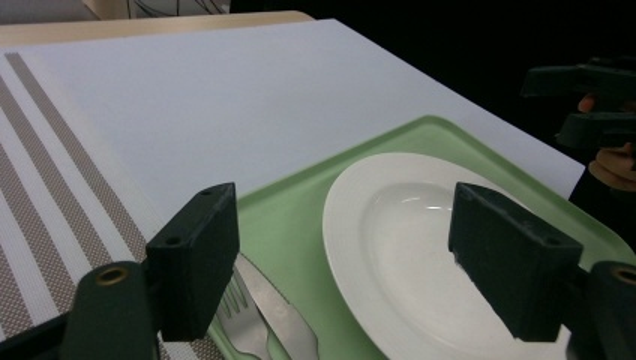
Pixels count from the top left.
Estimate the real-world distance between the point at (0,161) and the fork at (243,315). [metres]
0.215 metres.
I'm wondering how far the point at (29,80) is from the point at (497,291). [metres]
0.409 metres.
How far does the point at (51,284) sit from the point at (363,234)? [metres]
0.199 metres.
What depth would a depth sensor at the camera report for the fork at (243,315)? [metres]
0.200 metres.
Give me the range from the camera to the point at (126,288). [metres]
0.059 metres.
